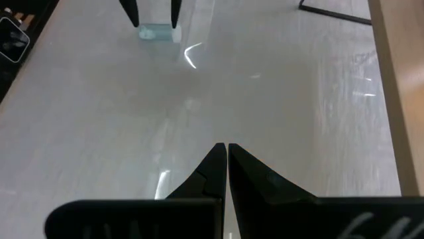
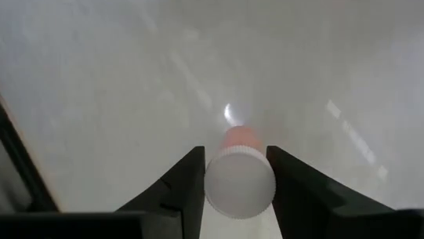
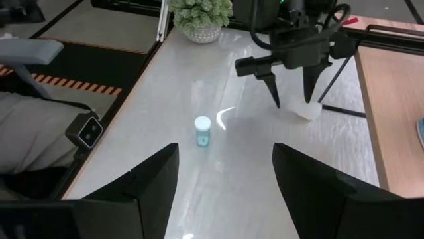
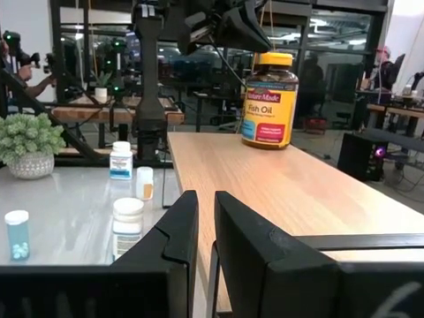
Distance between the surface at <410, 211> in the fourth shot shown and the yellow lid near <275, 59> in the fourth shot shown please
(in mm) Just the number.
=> 269
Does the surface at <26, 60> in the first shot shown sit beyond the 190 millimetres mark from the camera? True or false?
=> True
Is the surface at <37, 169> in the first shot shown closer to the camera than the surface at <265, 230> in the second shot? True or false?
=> False
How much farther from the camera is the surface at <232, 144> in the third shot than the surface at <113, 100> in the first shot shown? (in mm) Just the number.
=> 111
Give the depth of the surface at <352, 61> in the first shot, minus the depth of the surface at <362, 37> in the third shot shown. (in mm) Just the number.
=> -226
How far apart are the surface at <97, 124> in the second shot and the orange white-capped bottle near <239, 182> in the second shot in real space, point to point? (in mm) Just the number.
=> 192
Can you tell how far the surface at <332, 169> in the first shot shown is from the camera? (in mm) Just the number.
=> 276
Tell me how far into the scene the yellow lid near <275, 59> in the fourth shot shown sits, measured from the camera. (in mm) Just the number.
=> 433
